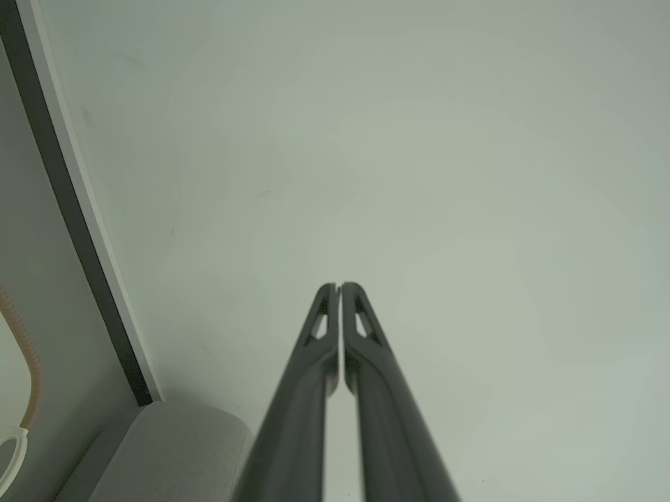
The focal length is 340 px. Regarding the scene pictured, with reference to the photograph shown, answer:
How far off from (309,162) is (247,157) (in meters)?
0.107

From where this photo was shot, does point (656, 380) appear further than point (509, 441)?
No

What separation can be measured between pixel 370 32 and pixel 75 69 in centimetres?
46.5

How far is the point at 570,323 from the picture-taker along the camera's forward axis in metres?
0.722

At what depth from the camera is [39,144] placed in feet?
1.904

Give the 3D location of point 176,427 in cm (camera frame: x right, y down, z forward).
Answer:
(-32.0, 35.8, 67.2)

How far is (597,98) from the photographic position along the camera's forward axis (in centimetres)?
53.6

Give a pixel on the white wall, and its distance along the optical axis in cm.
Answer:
(442, 173), 59.9 cm

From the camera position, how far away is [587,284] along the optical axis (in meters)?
0.678

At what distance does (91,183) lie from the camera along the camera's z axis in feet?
2.042

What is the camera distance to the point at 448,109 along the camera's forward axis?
552 mm

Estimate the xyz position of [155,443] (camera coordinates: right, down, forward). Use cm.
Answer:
(-34.8, 37.3, 63.8)

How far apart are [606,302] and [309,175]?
0.650 metres

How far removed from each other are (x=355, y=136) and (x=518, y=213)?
323 mm

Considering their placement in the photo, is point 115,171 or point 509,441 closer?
point 115,171

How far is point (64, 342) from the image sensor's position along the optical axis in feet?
2.054

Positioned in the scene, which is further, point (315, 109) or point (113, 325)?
point (113, 325)

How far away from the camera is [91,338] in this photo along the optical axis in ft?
2.310
